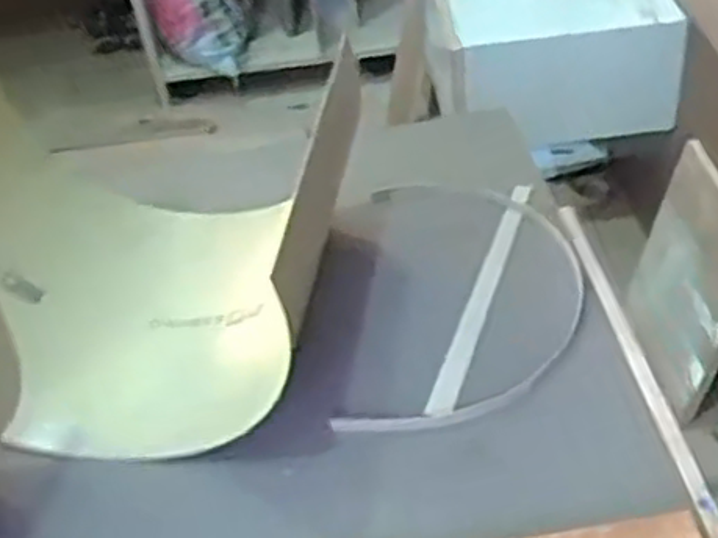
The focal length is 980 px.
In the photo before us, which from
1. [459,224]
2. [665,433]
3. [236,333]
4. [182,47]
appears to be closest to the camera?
[665,433]

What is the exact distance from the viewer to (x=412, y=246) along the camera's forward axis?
38.92 inches

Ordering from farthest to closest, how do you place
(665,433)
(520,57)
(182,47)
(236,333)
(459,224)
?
1. (182,47)
2. (520,57)
3. (459,224)
4. (236,333)
5. (665,433)

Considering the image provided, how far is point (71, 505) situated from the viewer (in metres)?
0.765

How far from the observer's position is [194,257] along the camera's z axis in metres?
0.947

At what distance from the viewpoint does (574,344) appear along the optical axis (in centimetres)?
81.7

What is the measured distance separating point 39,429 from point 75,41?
1.503m

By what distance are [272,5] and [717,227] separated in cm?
108.1

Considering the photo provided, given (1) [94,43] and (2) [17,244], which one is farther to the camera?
(1) [94,43]

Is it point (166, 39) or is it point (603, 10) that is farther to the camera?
point (166, 39)

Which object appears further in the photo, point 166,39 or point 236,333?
point 166,39

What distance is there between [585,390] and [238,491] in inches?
11.50

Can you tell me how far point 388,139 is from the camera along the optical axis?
1.104 meters

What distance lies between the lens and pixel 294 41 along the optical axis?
2.173 m

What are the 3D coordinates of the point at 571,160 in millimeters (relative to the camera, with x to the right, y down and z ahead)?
(439, -224, 2003)

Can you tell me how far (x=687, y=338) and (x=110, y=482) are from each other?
1.053 m

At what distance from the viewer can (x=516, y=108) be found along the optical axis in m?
1.560

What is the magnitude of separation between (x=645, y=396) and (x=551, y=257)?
17.1 centimetres

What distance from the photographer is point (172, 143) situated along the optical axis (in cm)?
213.1

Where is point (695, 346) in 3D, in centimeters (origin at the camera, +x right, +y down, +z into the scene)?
(53.5, 12.3, 153.7)

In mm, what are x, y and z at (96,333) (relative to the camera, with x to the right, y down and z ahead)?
(-236, 58, 888)

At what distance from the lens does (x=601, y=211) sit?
183.0 centimetres

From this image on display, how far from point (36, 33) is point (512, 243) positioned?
1.537 metres
